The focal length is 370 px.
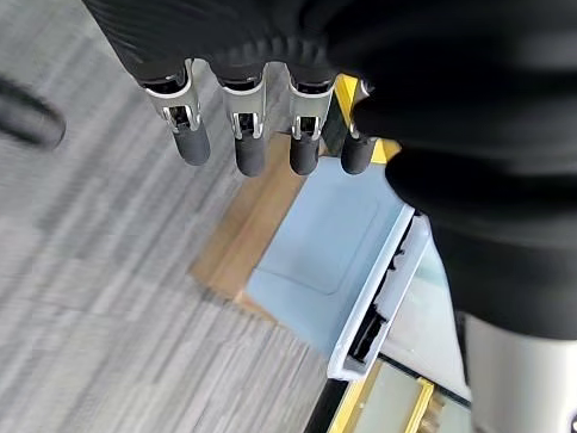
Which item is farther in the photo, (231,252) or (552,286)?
(231,252)

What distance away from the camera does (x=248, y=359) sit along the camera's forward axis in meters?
1.177

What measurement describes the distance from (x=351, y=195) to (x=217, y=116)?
319 mm

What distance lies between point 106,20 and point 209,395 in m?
1.145

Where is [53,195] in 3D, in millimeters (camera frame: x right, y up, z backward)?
(-365, 33, -565)

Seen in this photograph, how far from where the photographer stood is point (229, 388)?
1133 mm

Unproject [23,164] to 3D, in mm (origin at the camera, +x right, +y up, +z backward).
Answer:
(-379, 75, -521)

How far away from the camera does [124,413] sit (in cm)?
81.6

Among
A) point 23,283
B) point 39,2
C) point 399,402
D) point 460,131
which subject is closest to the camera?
point 460,131

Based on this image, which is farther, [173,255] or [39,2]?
[173,255]

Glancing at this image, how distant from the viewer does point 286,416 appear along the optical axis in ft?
5.241

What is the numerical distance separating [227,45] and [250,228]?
75.9cm

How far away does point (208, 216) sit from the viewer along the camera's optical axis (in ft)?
2.741

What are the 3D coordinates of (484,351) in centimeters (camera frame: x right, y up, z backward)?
(3.5, -2.4, -6.7)

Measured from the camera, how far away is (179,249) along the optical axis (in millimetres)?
795

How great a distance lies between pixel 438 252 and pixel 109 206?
66.7cm

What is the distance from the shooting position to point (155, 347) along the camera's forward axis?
82.9cm

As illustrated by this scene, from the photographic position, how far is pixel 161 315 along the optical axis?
0.811 metres

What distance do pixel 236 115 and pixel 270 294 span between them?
2.055 ft

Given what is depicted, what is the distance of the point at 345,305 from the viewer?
68.2cm

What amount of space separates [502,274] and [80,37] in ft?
2.080

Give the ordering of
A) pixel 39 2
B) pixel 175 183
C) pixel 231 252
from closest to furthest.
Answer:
pixel 39 2 → pixel 175 183 → pixel 231 252

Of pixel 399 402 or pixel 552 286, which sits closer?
pixel 552 286
